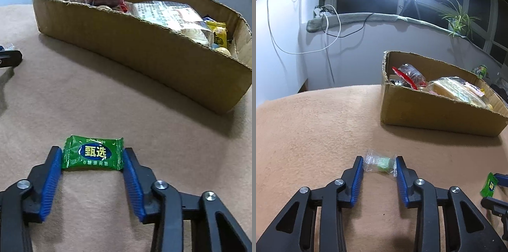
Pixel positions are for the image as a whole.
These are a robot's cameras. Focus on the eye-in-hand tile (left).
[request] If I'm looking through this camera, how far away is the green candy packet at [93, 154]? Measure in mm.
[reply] ~120 millimeters
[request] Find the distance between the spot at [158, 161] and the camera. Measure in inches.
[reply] ~5.1 inches
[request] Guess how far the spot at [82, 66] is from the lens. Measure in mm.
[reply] ~169 millimeters
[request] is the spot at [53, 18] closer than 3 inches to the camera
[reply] no
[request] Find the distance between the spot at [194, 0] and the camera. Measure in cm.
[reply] ~20.2 centimeters
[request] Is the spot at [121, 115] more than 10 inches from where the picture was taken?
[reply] no
